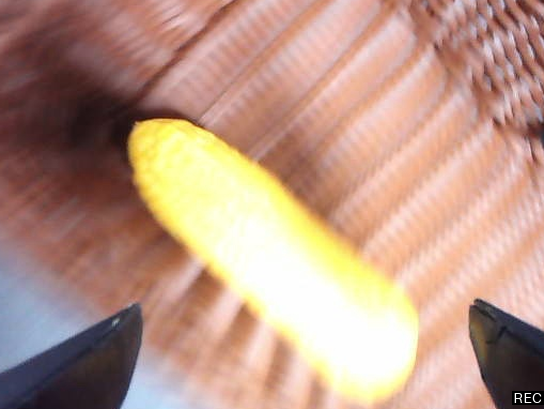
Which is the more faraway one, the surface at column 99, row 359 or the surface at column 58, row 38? The surface at column 58, row 38.
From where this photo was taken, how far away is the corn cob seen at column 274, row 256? Approx. 22.0 cm.
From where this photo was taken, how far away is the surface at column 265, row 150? Approx. 23.7 cm.
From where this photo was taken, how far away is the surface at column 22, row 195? Approx. 20.0 cm.
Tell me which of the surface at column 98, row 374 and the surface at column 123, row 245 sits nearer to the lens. The surface at column 98, row 374.
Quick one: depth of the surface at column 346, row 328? Approx. 22.2 cm.
